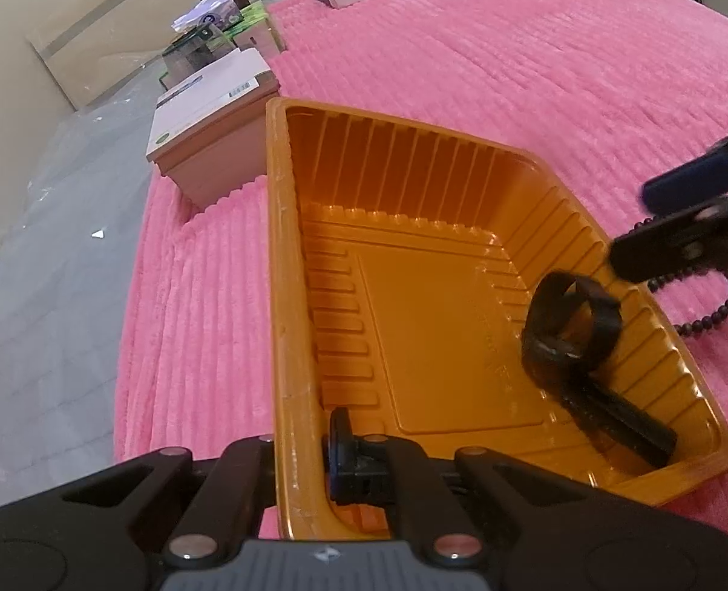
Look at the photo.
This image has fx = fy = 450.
The spot at pixel (x=70, y=131) has a depth from the camera of 1.233 metres.
Along the camera's viewing axis, the spot at pixel (x=562, y=507) is 0.067 metres out.
From the viewpoint of this photo, the spot at pixel (x=580, y=463) is 0.194 metres away.
In this image, the depth of the spot at pixel (x=696, y=377) is roughly 0.165 metres.
The spot at pixel (x=111, y=279) appears at a camera distance of 0.501 metres.
Relative to the camera, the spot at pixel (x=477, y=163) sits at a depth of 0.301 metres.
The distance from the camera to the spot at pixel (x=137, y=183) is 0.650 metres.
